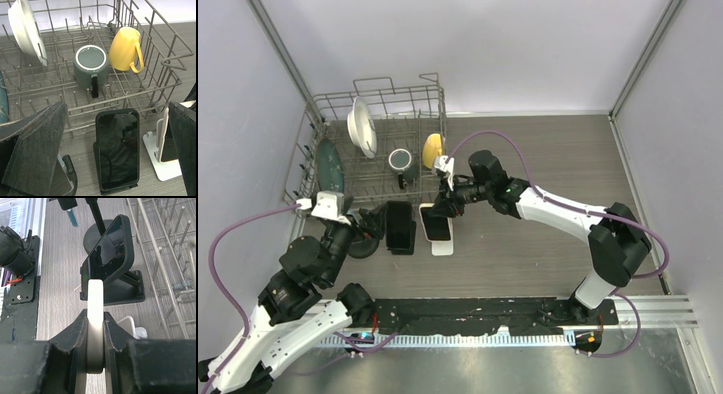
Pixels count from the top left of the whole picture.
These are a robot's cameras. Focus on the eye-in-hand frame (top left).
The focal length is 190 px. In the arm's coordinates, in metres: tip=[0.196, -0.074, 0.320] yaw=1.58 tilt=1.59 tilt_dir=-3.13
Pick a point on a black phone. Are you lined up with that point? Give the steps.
Black phone: at (117, 148)
Where the gripper would land if lowered straight down: (105, 180)
Gap right in the image ≈ 0.016 m
Gap up in the image ≈ 0.040 m
Image right, in the arm's axes = (cos(yaw), sin(yaw)) = (cos(1.58), sin(1.58)) = (-0.009, 1.000)
Image up, in the arm's axes = (-sin(yaw), cos(yaw)) = (-1.000, -0.009)
Move = gap right * image right + gap up * image up = 0.016 * (-0.009, 1.000) + 0.040 * (-1.000, -0.009) = (-0.040, 0.016) m
Target = tip + move = (0.196, -0.074) + (-0.040, 0.016) = (0.156, -0.058) m
Length of the move = sqrt((-0.040)^2 + 0.016^2) = 0.043 m
Lined up (within 0.02 m)? 0.043 >= 0.02, so no
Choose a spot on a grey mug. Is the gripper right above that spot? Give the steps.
Grey mug: at (90, 65)
Where the gripper would land if lowered straight down: (105, 180)
Gap right in the image ≈ -0.047 m
Gap up in the image ≈ 0.227 m
Image right, in the arm's axes = (cos(yaw), sin(yaw)) = (cos(1.58), sin(1.58)) = (-0.009, 1.000)
Image up, in the arm's axes = (-sin(yaw), cos(yaw)) = (-1.000, -0.009)
Move = gap right * image right + gap up * image up = -0.047 * (-0.009, 1.000) + 0.227 * (-1.000, -0.009) = (-0.227, -0.049) m
Target = tip + move = (0.196, -0.074) + (-0.227, -0.049) = (-0.031, -0.123) m
Length of the move = sqrt((-0.227)^2 + (-0.049)^2) = 0.232 m
Lined up (within 0.02 m)? 0.232 >= 0.02, so no
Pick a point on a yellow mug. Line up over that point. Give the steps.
Yellow mug: at (126, 49)
Where the gripper would land if lowered straight down: (105, 180)
Gap right in the image ≈ 0.037 m
Gap up in the image ≈ 0.302 m
Image right, in the arm's axes = (cos(yaw), sin(yaw)) = (cos(1.58), sin(1.58)) = (-0.009, 1.000)
Image up, in the arm's axes = (-sin(yaw), cos(yaw)) = (-1.000, -0.009)
Move = gap right * image right + gap up * image up = 0.037 * (-0.009, 1.000) + 0.302 * (-1.000, -0.009) = (-0.302, 0.034) m
Target = tip + move = (0.196, -0.074) + (-0.302, 0.034) = (-0.106, -0.040) m
Length of the move = sqrt((-0.302)^2 + 0.034^2) = 0.304 m
Already lined up (within 0.02 m)? 0.304 >= 0.02, so no
